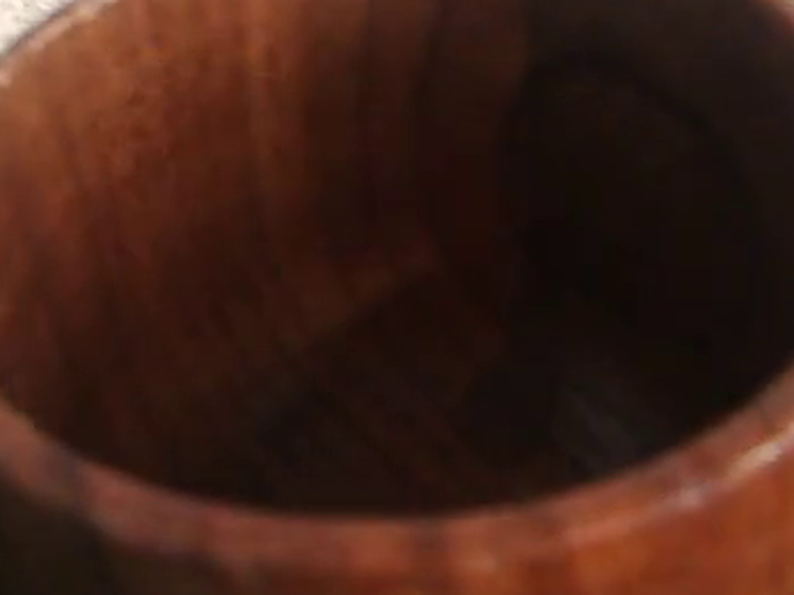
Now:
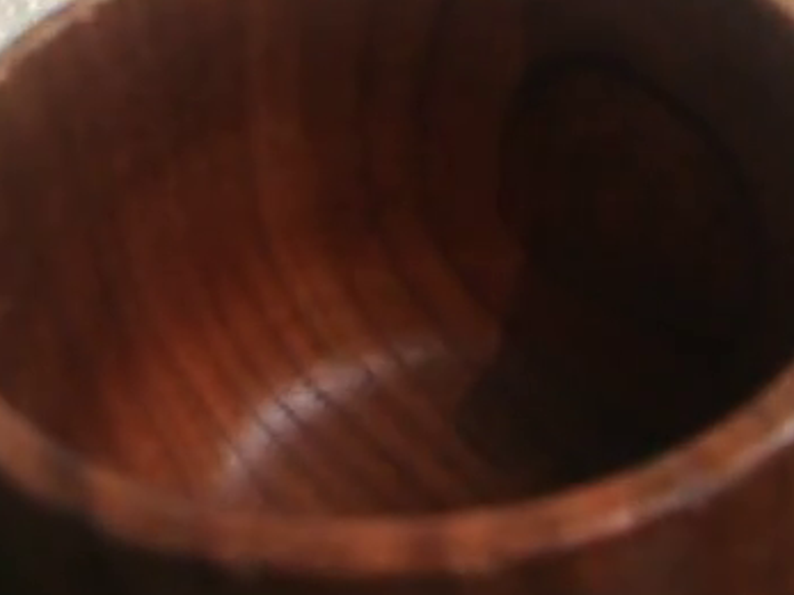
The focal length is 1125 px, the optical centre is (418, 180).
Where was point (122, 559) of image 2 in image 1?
on the gripper
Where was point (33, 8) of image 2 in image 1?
out of view
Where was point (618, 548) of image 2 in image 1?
on the gripper
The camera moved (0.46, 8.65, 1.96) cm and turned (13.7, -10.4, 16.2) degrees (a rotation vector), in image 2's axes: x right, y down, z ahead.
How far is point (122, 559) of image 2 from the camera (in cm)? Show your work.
Same point in image 1: it moves with the camera, so can't triangulate
Estimated depth ~ 6.1 cm
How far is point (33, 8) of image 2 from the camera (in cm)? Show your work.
Same point in image 1: out of view, so can't triangulate
Estimated depth ~ 32.3 cm
